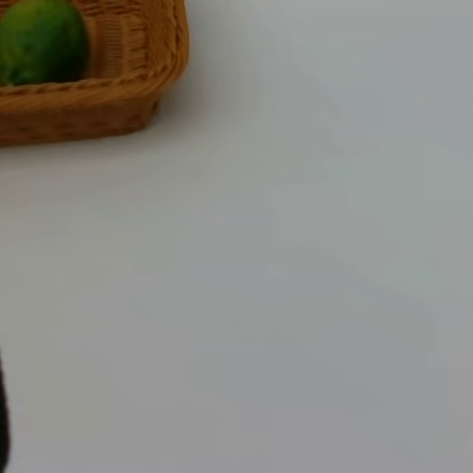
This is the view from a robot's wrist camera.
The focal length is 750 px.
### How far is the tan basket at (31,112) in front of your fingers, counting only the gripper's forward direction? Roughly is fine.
14 in

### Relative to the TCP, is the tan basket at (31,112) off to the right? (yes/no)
No

